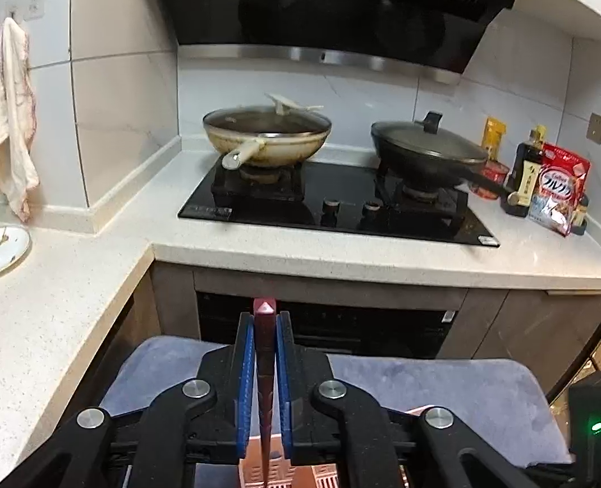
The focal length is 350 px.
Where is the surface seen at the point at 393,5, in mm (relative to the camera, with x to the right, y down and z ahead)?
(268, -632, 746)

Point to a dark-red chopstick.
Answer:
[265,406]

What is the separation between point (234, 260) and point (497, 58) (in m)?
1.106

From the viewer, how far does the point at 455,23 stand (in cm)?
75.2

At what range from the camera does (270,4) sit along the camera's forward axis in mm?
768

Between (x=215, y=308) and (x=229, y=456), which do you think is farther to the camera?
(x=215, y=308)

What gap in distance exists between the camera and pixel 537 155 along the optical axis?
832 millimetres

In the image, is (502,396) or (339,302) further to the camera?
(339,302)

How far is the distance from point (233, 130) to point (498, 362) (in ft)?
2.377

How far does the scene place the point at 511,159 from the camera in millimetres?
1125

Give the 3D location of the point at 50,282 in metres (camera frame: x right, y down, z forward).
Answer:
(-0.434, 0.073, 0.488)

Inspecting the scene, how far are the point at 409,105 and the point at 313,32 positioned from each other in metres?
0.404

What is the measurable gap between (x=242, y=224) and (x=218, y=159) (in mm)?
365

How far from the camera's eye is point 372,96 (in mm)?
1043

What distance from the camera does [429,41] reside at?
833mm

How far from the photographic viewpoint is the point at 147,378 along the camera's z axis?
43.7cm

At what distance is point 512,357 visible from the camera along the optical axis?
83.9 cm

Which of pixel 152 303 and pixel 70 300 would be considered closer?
pixel 70 300
